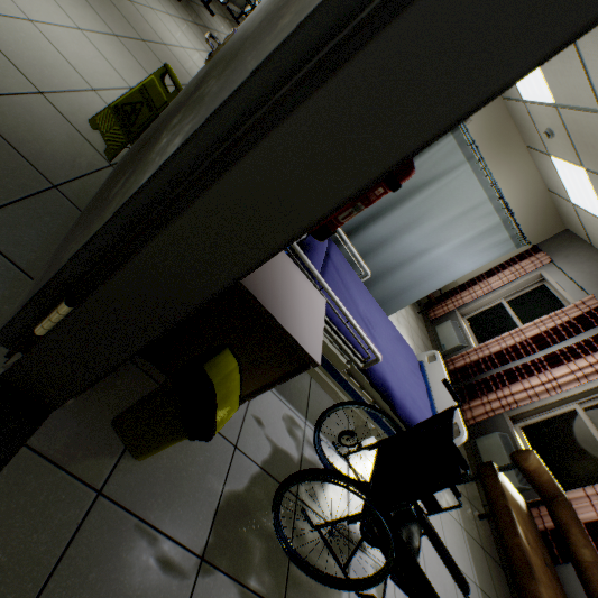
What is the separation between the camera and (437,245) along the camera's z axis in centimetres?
339

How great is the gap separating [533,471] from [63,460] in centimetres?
423

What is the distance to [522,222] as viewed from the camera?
736 cm

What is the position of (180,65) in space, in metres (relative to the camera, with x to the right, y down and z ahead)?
(-1.34, -2.63, 3.95)

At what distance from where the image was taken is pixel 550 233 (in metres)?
7.42

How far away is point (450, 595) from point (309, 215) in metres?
3.45

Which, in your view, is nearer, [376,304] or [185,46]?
[376,304]

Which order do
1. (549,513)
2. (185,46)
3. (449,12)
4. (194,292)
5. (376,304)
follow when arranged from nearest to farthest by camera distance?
(449,12), (194,292), (376,304), (549,513), (185,46)

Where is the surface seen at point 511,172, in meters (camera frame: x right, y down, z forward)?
(4.07, -2.45, 6.88)

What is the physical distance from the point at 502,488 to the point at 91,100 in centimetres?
483

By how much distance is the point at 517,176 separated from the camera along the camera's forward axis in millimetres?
6907

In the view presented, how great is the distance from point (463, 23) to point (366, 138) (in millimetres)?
222

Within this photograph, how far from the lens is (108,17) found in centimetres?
313

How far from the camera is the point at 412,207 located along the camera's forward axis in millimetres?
3214

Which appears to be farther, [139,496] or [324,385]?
[324,385]

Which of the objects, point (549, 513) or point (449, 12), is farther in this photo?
point (549, 513)

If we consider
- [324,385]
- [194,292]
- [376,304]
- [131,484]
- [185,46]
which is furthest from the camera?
[185,46]

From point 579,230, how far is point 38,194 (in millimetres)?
8191

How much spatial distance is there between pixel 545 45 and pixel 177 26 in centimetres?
552

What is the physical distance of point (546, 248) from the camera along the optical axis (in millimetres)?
7270

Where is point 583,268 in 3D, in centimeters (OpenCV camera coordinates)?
(499, -54, 633)

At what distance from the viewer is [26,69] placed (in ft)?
6.51

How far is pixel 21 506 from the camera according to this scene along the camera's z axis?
108 cm
